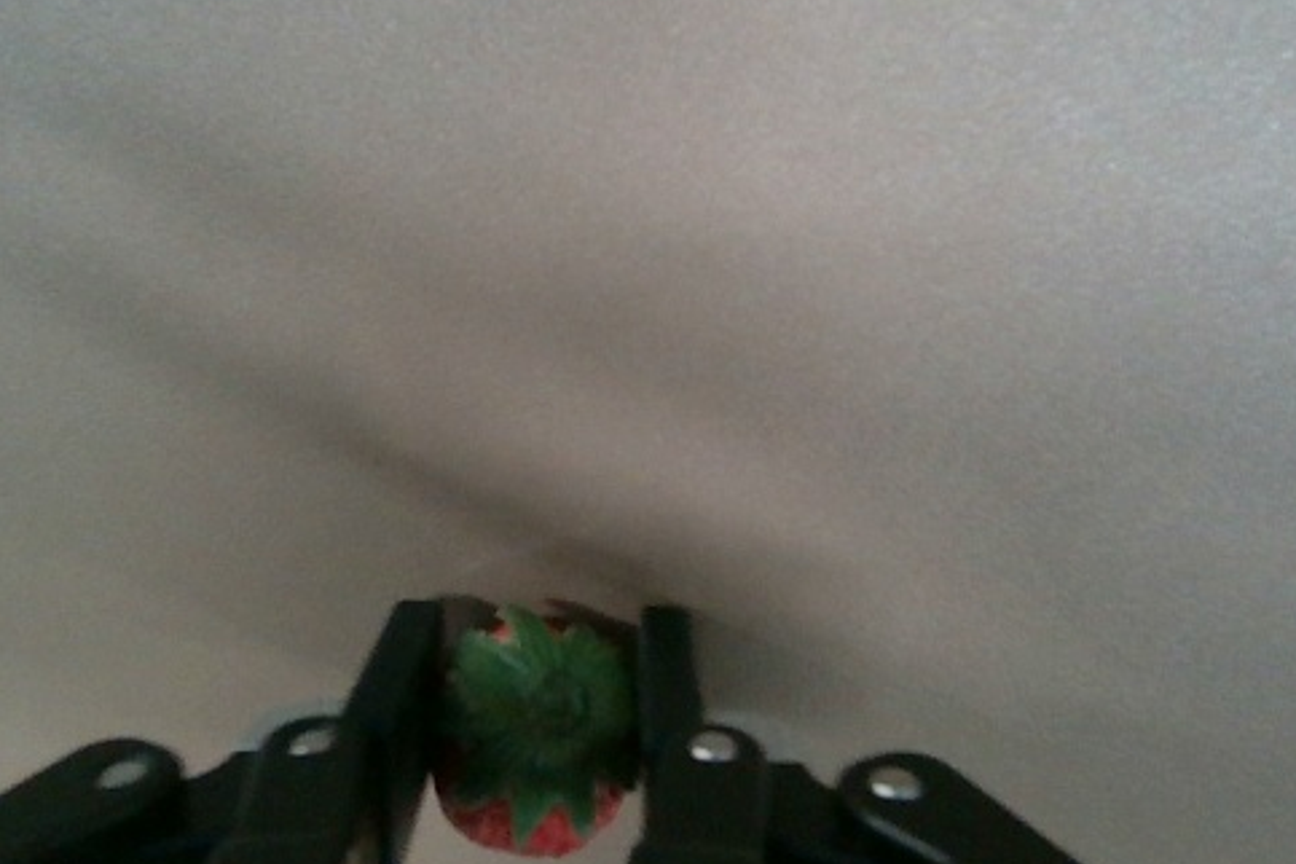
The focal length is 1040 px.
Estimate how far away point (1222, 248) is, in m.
0.12
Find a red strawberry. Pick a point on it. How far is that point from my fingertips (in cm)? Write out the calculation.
Where the fingertips would meet: at (538, 705), depth ≈ 16.4 cm
Red strawberry: at (537, 701), depth ≈ 13.6 cm
Ahead = object depth - fingertip depth = 13.6 - 16.4 = -2.8 cm
Right of the fingertips ≈ 0.2 cm
Down from the fingertips ≈ -1.1 cm
Total distance = sqrt(ahead^2 + right^2 + down^2) = sqrt((-2.8)^2 + 0.2^2 + (-1.1)^2) = 3.0 cm
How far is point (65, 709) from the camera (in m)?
0.17
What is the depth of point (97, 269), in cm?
14.8
